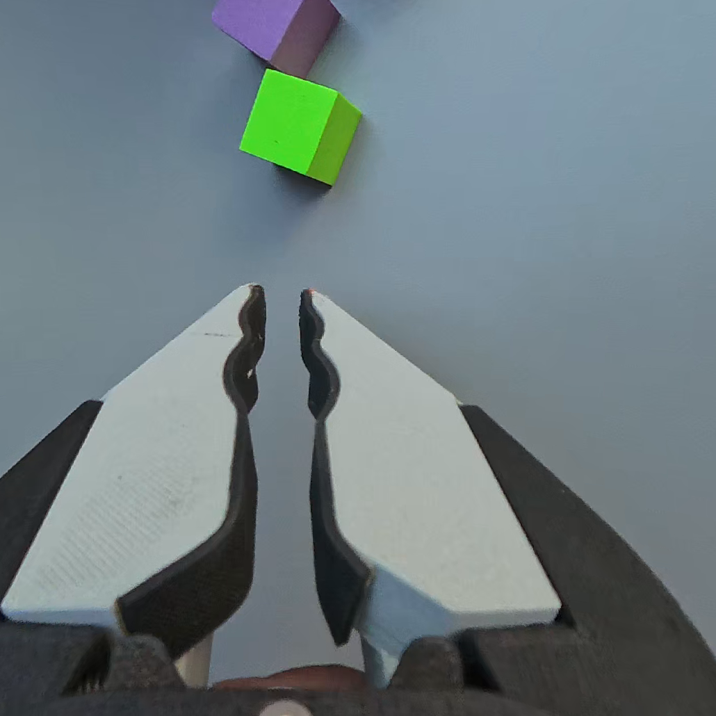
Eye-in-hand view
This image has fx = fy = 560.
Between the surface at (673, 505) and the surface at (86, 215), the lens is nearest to the surface at (673, 505).
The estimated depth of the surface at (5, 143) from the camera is 9.0 inches.
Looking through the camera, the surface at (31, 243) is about 9.1 inches away.
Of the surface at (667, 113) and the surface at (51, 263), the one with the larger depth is the surface at (51, 263).
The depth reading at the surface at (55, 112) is 8.6 inches.
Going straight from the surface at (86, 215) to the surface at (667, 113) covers 8.1 inches.
